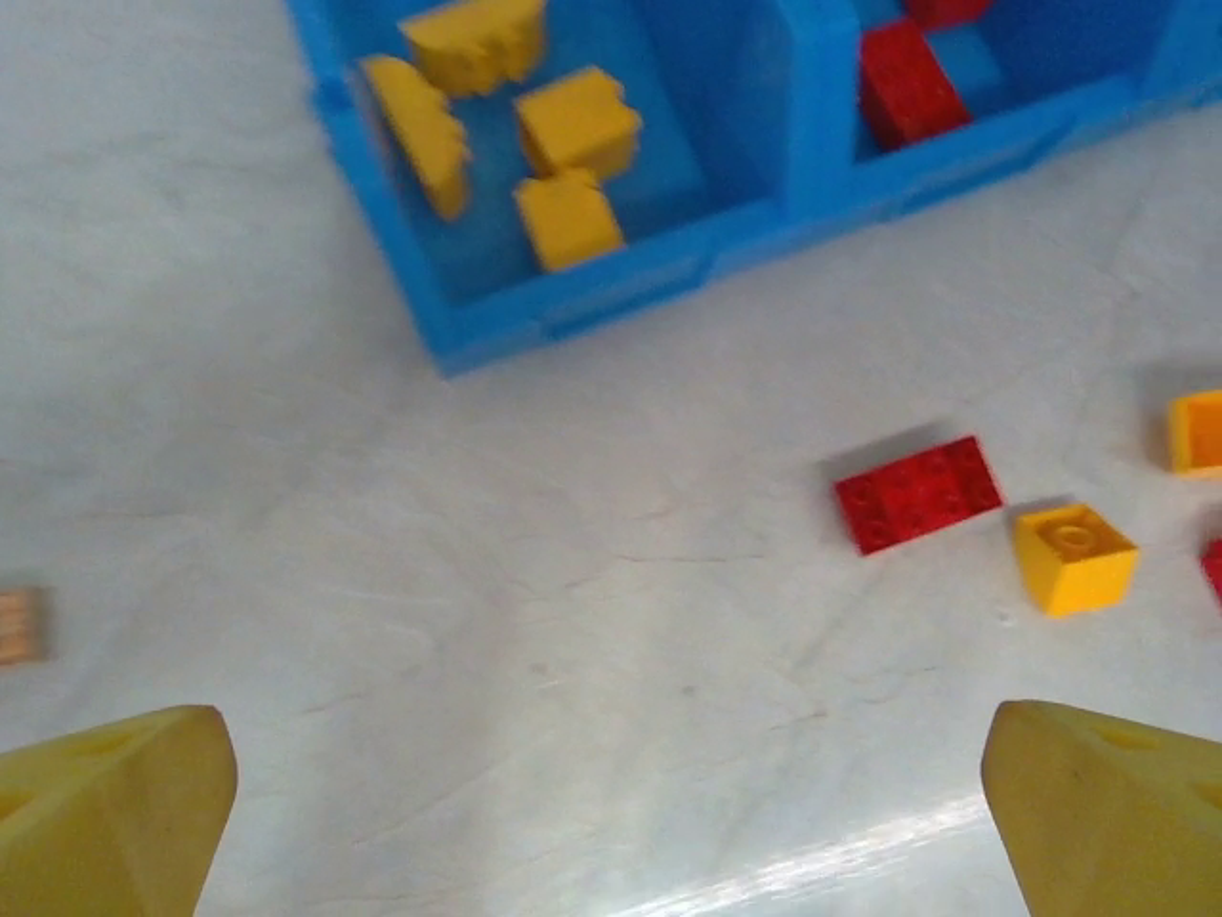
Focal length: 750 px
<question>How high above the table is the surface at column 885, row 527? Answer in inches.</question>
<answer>Its height is 0.8 in.</answer>
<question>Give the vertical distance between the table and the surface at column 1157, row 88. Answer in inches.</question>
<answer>It's 2.3 in up.</answer>
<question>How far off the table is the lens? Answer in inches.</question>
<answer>The camera is at 12.3 in.</answer>
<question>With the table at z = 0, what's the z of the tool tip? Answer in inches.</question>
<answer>The drop is 8.5 in.</answer>
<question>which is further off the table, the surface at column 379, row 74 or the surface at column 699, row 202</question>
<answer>The surface at column 379, row 74 is higher.</answer>
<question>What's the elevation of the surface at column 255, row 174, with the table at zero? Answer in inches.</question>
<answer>Its height is 0.0 in.</answer>
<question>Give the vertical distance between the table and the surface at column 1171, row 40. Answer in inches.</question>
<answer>It's 2.9 in up.</answer>
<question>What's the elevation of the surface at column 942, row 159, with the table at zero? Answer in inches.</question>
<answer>Its height is 2.2 in.</answer>
